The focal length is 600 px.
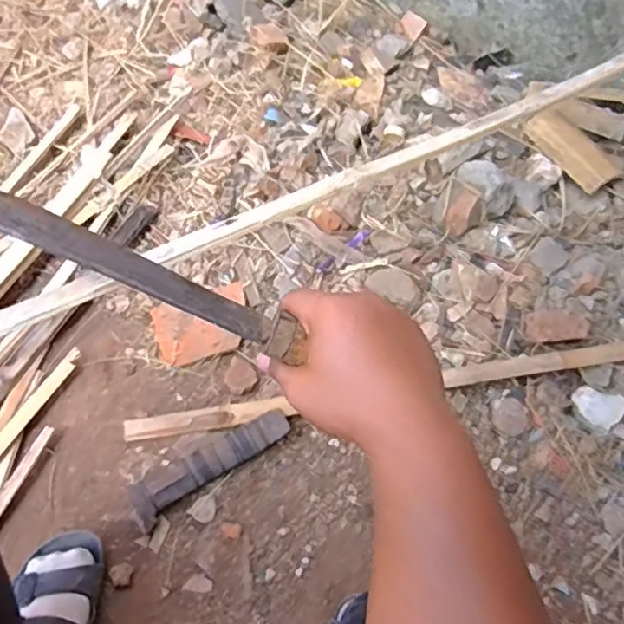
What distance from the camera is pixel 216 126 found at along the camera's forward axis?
46.17 inches

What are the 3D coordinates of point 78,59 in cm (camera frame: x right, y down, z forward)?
(-48.1, -51.9, 125.4)

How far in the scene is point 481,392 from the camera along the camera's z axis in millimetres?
924

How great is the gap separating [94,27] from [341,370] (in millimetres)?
1243

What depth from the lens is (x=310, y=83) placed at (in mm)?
1262

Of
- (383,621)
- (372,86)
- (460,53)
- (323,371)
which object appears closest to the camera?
(383,621)

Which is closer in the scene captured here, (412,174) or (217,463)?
(217,463)

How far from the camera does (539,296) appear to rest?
3.290 ft

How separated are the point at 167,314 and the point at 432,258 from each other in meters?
0.454

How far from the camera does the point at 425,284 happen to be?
1.011 meters

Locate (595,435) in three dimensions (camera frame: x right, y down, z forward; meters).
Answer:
(0.420, 0.183, 0.884)

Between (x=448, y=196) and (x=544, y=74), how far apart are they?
0.452 metres

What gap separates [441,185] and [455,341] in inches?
11.77

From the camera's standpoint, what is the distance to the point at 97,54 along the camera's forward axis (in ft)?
4.125

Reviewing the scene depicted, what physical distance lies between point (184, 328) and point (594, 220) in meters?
0.763

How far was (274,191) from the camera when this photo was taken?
1039mm

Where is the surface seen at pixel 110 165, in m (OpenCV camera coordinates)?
(-0.363, -0.264, 1.092)

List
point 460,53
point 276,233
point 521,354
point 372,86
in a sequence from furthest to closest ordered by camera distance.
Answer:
point 460,53, point 372,86, point 276,233, point 521,354

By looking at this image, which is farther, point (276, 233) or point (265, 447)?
point (276, 233)

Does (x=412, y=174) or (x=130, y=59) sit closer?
(x=412, y=174)

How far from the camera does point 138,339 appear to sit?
95.5 centimetres

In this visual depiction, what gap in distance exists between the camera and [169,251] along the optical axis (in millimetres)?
409

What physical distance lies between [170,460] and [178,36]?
36.95 inches
